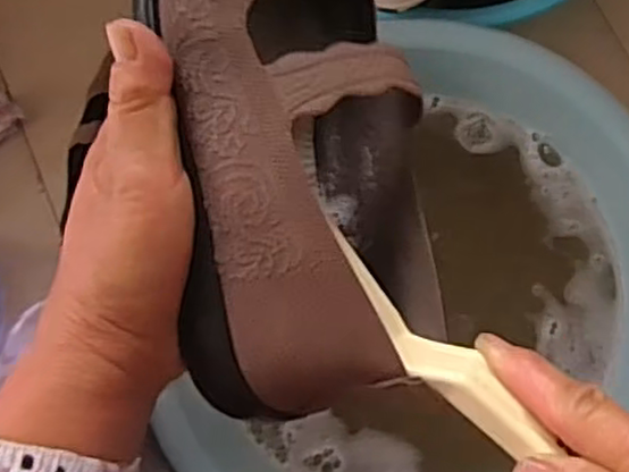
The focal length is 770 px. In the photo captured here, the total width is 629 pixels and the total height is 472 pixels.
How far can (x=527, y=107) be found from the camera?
28.00 inches

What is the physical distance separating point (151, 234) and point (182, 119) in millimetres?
45

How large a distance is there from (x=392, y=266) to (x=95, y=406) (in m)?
0.118

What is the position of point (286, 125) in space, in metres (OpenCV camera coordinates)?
(-0.009, -0.039, 0.270)

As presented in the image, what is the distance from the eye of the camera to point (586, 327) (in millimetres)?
663

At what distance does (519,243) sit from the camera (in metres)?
0.679

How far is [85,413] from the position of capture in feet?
0.917

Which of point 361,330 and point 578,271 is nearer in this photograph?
point 361,330

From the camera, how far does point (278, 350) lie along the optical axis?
281 millimetres

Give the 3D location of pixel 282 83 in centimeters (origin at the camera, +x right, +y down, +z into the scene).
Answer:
(-1.1, -5.5, 27.3)

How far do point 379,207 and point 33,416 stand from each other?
0.145m

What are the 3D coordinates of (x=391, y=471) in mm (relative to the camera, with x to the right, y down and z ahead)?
(69, 202, 680)

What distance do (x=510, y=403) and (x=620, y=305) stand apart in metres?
0.452

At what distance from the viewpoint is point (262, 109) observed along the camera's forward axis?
0.272m

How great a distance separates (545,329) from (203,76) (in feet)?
1.566

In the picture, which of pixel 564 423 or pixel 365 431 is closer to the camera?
pixel 564 423

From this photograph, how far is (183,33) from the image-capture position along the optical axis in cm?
28.0

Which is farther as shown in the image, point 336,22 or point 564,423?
point 336,22

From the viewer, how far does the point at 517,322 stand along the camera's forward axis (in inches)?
26.05

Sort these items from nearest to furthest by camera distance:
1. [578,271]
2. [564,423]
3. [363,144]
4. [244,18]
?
1. [564,423]
2. [244,18]
3. [363,144]
4. [578,271]

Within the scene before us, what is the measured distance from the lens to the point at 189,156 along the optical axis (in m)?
0.288

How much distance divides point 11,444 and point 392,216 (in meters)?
0.155

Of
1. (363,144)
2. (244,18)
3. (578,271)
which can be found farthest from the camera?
(578,271)
